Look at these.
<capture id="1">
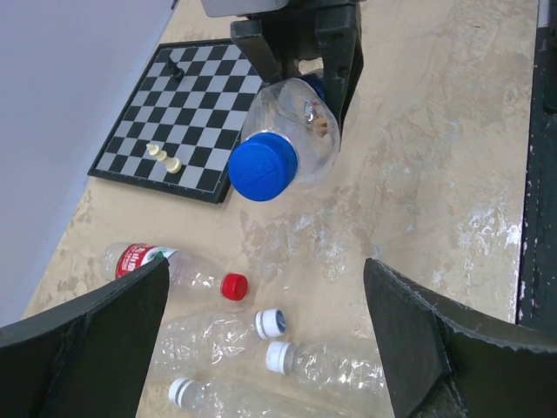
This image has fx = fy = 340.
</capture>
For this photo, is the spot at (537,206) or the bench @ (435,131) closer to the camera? spot at (537,206)
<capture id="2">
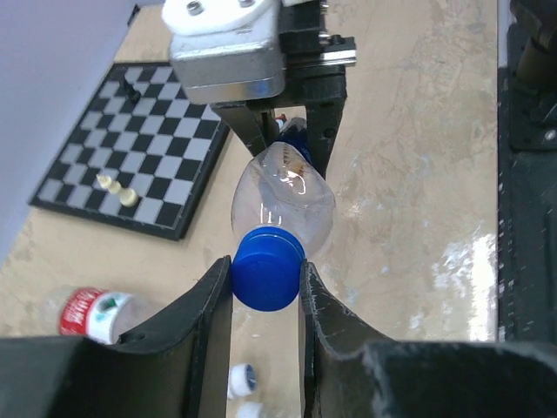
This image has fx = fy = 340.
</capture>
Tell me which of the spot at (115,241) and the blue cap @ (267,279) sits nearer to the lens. blue cap @ (267,279)
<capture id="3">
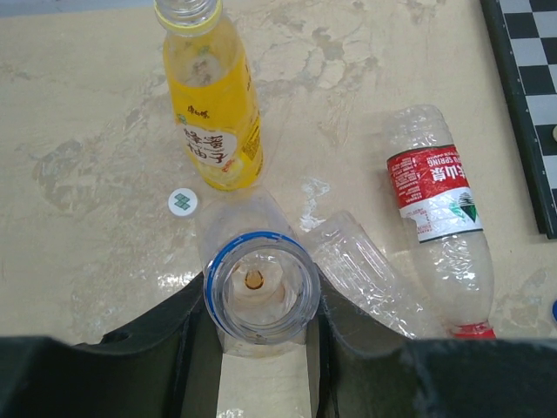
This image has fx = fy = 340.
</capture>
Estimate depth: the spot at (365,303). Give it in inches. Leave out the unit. 11.0
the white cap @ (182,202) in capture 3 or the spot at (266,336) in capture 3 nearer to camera spot at (266,336) in capture 3
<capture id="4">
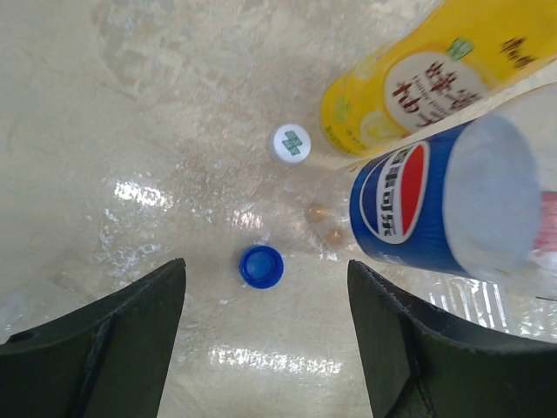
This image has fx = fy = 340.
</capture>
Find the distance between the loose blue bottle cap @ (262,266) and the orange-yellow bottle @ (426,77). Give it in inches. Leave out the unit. 6.2
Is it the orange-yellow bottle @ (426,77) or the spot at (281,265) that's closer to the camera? orange-yellow bottle @ (426,77)
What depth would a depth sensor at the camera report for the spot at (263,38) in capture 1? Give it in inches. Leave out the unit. 8.5
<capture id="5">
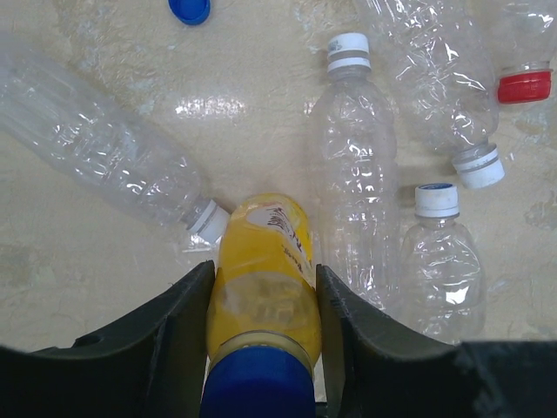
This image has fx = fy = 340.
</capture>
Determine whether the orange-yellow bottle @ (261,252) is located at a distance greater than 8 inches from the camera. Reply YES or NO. NO
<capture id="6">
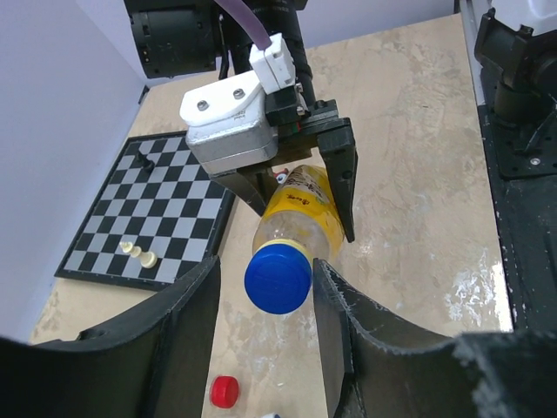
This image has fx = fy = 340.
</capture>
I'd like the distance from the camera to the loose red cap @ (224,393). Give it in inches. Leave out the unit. 14.1
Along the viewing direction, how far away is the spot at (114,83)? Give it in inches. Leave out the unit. 31.3
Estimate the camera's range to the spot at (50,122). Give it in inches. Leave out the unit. 25.6
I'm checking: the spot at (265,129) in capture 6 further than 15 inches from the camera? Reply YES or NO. NO
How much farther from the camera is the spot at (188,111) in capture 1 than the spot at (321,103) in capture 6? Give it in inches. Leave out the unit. 14.5
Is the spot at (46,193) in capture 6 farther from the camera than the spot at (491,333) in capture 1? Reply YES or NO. YES
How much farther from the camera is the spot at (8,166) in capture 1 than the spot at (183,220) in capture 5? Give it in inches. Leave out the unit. 11.1
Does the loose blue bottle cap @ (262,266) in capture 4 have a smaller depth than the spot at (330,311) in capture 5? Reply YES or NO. NO
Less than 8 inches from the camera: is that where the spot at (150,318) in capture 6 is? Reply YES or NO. YES
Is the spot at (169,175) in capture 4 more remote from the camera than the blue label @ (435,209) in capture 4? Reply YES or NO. YES
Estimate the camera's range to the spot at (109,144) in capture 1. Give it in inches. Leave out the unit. 25.1
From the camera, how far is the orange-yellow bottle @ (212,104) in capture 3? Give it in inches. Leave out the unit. 7.7
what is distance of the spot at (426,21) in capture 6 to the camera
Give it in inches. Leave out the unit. 24.1
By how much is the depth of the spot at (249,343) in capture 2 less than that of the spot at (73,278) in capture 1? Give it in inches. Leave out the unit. 7.3
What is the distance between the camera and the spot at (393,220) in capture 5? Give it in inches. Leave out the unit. 10.9
